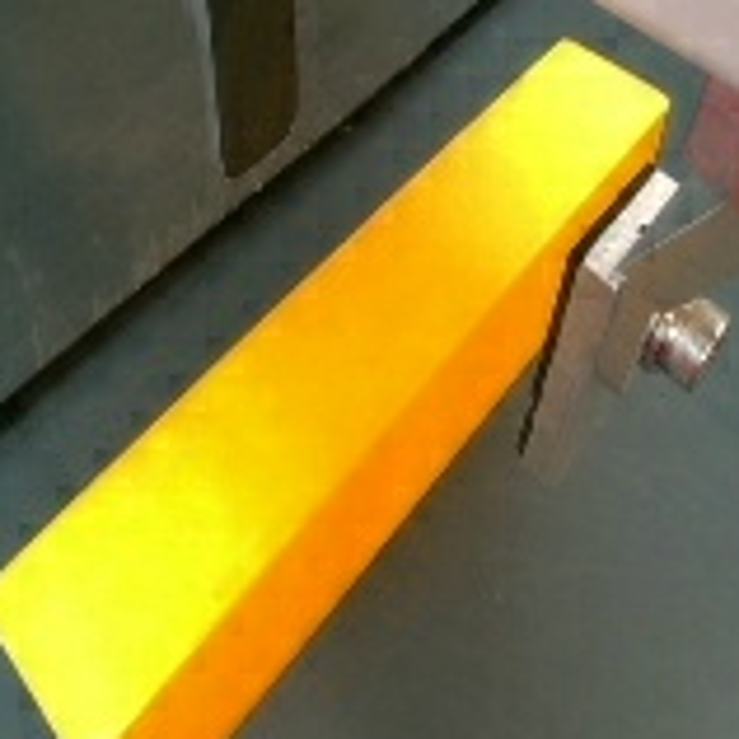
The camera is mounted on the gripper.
Query: What depth does the camera see point (703, 399) at? Give it in centimeters.
Result: 20.6 cm
Query: What depth does the camera see point (334, 353) at? Give it in centimeters.
Result: 16.5 cm
Query: What depth does the camera see point (175, 53) at? Give it in centimeters.
Result: 22.3 cm
Query: What depth does the camera see point (456, 297) at? Give it in centimeters.
Result: 17.4 cm
